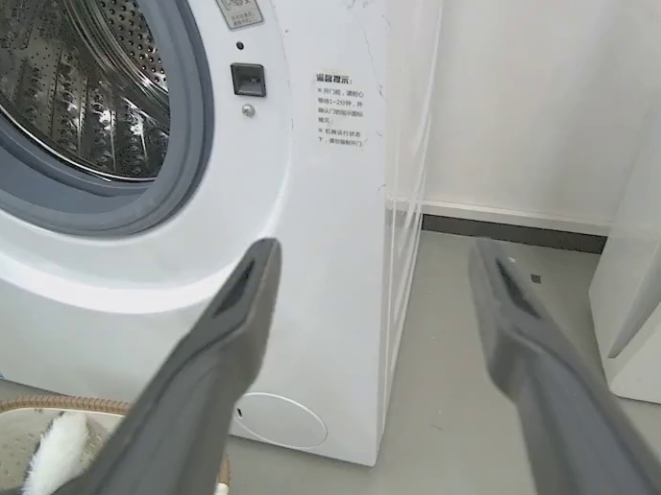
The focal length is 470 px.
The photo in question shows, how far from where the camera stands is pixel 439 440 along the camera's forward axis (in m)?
0.626

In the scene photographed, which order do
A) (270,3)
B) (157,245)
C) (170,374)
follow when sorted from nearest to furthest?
(170,374) < (270,3) < (157,245)

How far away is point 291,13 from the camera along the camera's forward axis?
0.882ft

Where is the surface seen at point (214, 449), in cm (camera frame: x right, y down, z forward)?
(-1.8, 3.1, 7.5)

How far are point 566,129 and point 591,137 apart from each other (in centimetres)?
4.4

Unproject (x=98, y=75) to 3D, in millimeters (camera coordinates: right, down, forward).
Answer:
(-358, -268, 745)

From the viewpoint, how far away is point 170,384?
76 mm

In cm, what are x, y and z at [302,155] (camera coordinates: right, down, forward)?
(-1.9, -6.3, 32.5)

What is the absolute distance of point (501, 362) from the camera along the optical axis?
8.8cm

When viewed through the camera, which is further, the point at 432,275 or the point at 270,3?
the point at 432,275

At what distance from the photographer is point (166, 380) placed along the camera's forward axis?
77 mm

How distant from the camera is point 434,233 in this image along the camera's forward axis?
98.5 cm

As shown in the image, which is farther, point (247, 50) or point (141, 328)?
point (141, 328)

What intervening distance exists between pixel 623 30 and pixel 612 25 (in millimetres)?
18

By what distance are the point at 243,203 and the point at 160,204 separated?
0.257 ft

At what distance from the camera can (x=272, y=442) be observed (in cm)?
60.1

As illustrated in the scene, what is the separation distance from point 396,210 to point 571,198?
579 millimetres

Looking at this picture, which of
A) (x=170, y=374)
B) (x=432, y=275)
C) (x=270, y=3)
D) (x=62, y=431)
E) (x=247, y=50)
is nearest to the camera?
(x=170, y=374)

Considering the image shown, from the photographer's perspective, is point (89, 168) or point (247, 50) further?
point (89, 168)

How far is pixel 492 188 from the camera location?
881 mm

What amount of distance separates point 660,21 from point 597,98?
5.31 inches

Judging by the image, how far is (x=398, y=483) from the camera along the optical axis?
0.587m

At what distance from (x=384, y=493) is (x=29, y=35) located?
781 mm
